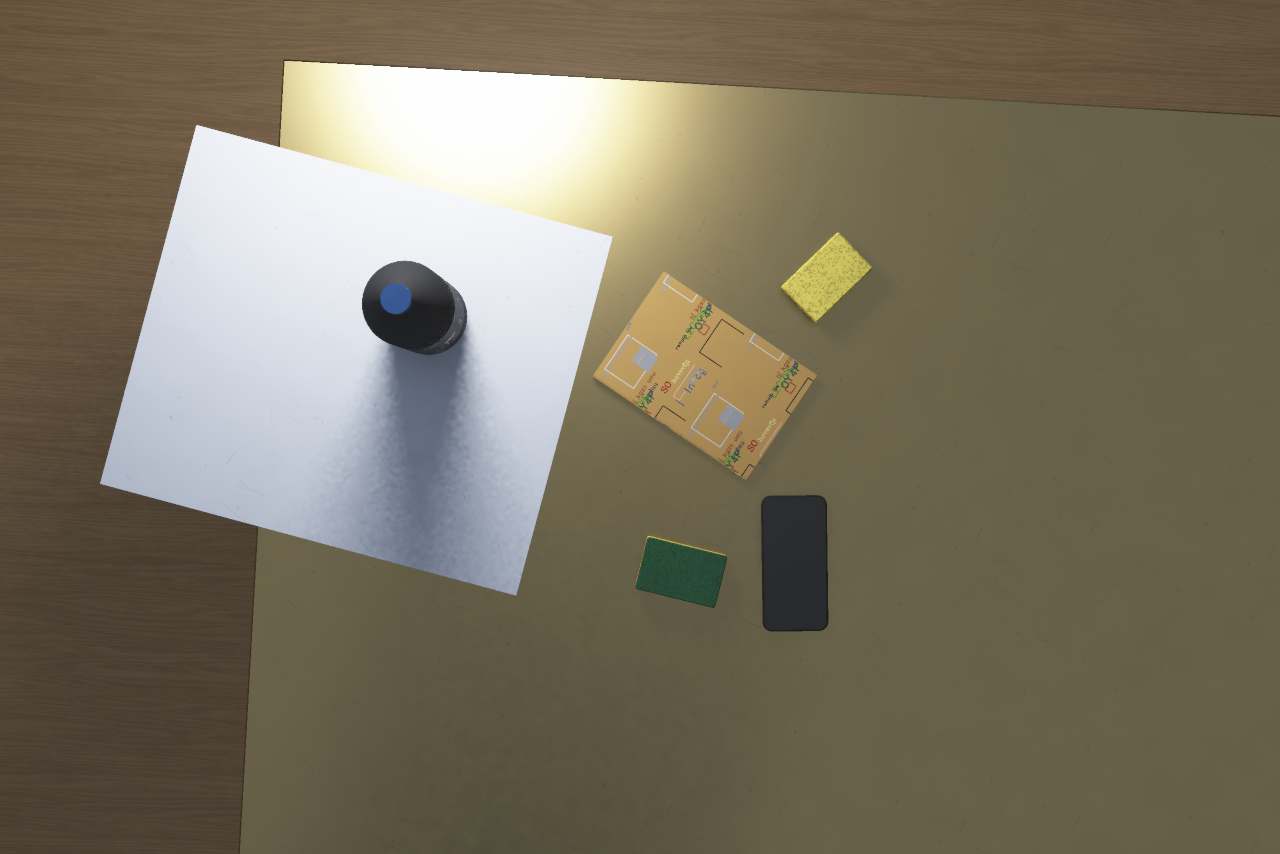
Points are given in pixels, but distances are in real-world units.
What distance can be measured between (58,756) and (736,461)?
144.8cm

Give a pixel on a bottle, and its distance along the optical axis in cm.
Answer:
[414, 308], 201.5 cm

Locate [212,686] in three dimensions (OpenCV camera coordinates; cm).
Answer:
(-67.4, 40.9, 318.8)

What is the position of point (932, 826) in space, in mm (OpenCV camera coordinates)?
(332, 454, 2297)

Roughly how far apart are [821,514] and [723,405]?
16.6 cm

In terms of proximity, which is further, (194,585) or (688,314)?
(194,585)

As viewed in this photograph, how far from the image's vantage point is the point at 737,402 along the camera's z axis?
2.29 m

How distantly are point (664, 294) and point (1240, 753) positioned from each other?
32.93 inches

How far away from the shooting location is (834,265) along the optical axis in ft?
7.44

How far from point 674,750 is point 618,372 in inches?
17.08

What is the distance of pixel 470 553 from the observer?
2.30 metres

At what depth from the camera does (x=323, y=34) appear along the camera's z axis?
10.463 feet

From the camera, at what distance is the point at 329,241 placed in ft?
7.54

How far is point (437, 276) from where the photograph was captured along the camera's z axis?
206.4cm

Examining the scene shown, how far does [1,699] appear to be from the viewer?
125.51 inches

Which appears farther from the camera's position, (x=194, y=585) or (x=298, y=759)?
(x=194, y=585)

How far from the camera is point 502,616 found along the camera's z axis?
2297 mm
